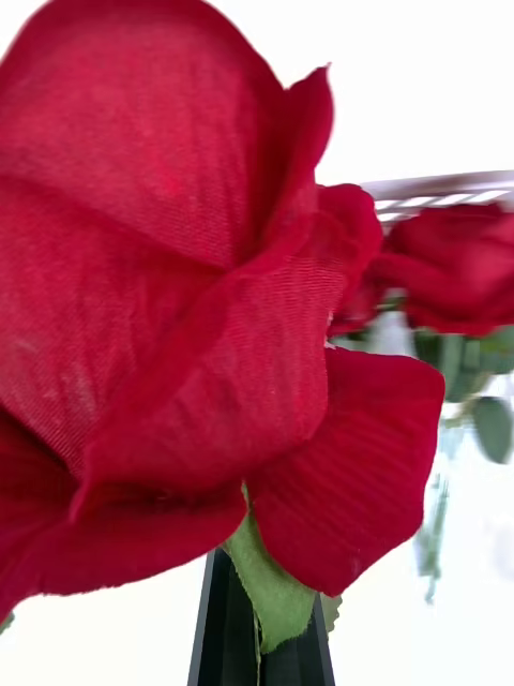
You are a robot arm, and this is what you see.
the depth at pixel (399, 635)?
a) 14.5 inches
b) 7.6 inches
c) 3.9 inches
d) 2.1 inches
a)
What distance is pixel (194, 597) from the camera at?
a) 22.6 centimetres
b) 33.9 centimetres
b)
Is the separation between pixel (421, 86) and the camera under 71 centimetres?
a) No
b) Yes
b)
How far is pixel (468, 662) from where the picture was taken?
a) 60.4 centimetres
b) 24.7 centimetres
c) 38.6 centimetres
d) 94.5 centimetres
c)
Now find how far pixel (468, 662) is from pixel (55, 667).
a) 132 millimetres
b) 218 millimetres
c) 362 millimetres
c)
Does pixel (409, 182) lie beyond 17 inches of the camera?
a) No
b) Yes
a)
